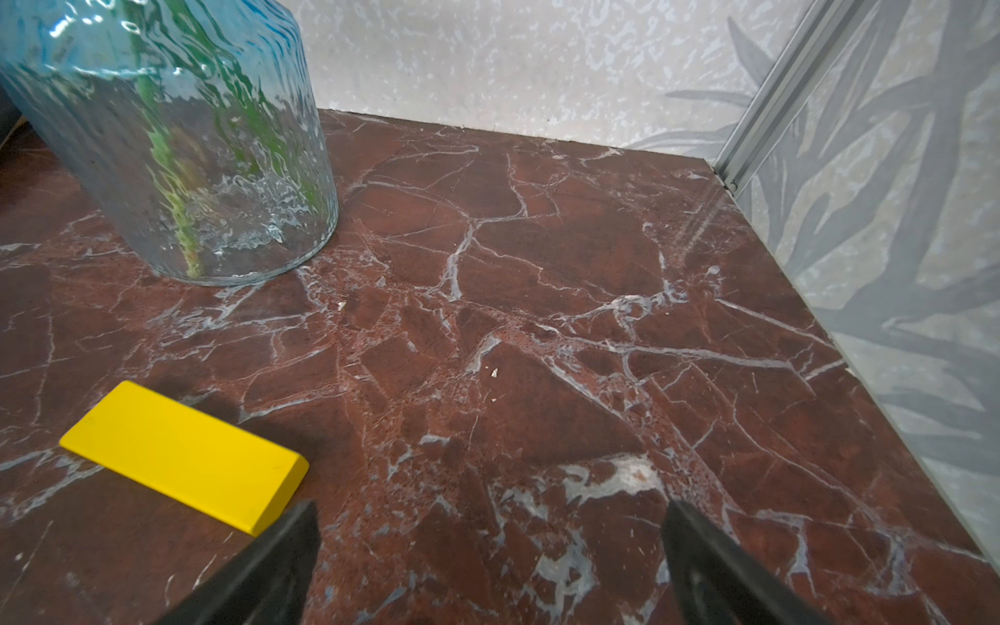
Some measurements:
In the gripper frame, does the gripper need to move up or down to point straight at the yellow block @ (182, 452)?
Down.
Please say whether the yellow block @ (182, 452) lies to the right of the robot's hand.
Nope.
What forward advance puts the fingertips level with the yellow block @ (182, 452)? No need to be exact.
5 centimeters.
